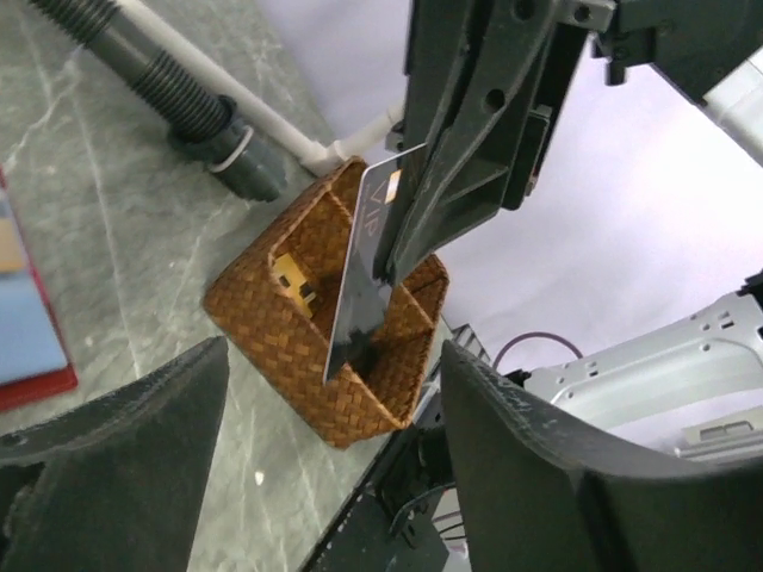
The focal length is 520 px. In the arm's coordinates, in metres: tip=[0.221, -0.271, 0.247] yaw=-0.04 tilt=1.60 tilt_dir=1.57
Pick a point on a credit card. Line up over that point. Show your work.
Credit card: pixel (364, 294)
Where the gripper would land: (23, 515)
Error right in the image ≈ 0.028 m
Error up in the image ≈ 0.047 m
Image right, in the arm's axes = (cos(yaw), sin(yaw)) = (cos(-0.04), sin(-0.04)) = (0.999, -0.040)
Image up, in the arm's axes = (-sin(yaw), cos(yaw)) = (0.040, 0.999)
Move = error right × image right + error up × image up = 0.028 × (0.999, -0.040) + 0.047 × (0.040, 0.999) = (0.030, 0.046) m
Goal = tip + move = (0.221, -0.271) + (0.030, 0.046) = (0.251, -0.225) m
Length of the move = √(0.030² + 0.046²) = 0.055 m
Lined up already (within 0.02 m)? 0.055 ≥ 0.02, so no
